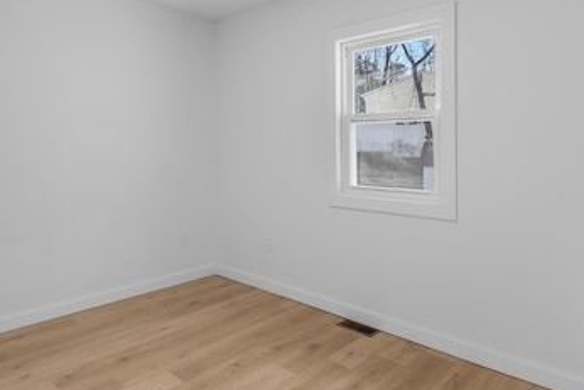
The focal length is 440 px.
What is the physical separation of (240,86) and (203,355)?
229 centimetres

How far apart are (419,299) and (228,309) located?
1.44 m

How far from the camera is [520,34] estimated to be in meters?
2.28

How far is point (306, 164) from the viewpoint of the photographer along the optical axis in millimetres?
3527

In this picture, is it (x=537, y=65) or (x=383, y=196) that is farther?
(x=383, y=196)

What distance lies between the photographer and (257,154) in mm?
3913

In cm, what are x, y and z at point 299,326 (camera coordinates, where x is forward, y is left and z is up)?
(316, -6, -89)

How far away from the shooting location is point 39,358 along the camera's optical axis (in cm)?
277

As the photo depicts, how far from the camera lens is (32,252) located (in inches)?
127

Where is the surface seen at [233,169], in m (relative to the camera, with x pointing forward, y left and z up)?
(4.14, 0.54, 0.26)

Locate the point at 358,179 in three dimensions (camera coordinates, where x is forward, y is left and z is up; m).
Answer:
(3.33, -0.51, 0.13)

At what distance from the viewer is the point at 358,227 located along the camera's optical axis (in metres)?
3.19

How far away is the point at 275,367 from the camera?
8.62ft

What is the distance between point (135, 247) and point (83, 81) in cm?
141

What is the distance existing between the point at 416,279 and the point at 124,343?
1912 mm

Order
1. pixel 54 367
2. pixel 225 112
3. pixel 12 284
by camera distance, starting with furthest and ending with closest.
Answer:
pixel 225 112, pixel 12 284, pixel 54 367

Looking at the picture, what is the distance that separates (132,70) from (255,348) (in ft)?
7.88

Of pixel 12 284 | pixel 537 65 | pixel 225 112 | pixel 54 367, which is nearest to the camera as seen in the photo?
pixel 537 65

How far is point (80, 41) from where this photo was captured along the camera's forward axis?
3.28 m

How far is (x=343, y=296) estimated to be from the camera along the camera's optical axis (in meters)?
3.34

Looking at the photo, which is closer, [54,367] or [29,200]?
[54,367]

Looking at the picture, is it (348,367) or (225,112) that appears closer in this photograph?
(348,367)

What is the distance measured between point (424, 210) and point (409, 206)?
11 centimetres
